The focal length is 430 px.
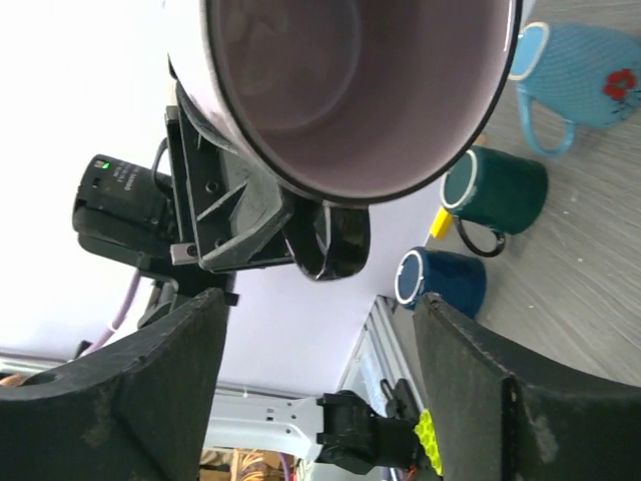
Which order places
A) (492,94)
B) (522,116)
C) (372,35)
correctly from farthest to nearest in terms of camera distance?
(522,116)
(372,35)
(492,94)

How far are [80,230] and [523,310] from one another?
41.7 cm

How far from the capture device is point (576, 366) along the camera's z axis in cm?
37.3

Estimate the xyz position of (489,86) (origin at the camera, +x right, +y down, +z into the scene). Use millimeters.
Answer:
(48, -44, 123)

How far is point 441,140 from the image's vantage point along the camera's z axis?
0.420 ft

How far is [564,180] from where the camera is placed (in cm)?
44.0

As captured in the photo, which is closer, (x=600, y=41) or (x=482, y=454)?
(x=482, y=454)

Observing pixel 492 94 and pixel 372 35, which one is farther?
pixel 372 35

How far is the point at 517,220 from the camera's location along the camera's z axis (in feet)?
1.54

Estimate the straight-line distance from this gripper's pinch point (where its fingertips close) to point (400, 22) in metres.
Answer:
0.10

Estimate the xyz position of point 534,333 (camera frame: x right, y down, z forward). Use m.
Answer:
(0.216, 0.094, 0.430)

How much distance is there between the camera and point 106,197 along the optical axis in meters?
0.28

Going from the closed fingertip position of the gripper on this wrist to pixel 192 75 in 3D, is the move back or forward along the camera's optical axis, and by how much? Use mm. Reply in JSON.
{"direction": "back", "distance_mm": 47}

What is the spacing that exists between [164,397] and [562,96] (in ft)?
1.34

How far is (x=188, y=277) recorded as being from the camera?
319 millimetres

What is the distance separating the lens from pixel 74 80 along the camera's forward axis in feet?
2.02

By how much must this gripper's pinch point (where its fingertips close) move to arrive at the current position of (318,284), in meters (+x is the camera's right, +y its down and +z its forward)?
(-0.002, 0.063, 0.673)

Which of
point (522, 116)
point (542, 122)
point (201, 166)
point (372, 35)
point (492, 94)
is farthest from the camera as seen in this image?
point (542, 122)

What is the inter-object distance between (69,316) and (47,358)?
11.0 cm

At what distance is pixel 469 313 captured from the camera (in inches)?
20.75

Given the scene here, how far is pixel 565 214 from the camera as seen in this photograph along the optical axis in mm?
427

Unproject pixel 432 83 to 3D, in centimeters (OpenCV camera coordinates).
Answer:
(3.6, -5.1, 14.0)

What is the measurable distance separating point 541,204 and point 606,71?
14.7 centimetres

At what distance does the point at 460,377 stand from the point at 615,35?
16.07 inches

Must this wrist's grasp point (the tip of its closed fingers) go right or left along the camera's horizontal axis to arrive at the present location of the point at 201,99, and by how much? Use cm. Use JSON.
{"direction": "left", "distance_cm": 2.8}

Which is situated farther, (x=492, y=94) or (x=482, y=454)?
(x=492, y=94)

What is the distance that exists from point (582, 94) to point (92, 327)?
0.82 metres
